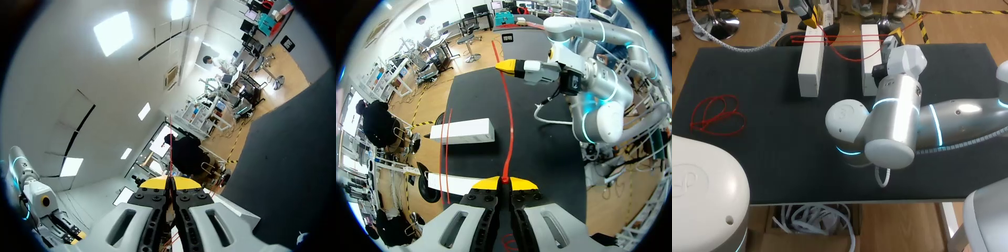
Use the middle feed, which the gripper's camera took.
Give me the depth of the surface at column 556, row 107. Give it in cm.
~52.6 centimeters

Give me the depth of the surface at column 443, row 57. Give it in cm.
~211.4 centimeters

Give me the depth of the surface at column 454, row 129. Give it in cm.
~40.8 centimeters

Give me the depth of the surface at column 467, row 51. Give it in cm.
~225.7 centimeters

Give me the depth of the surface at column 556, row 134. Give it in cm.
~47.6 centimeters

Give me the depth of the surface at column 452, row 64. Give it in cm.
~210.6 centimeters

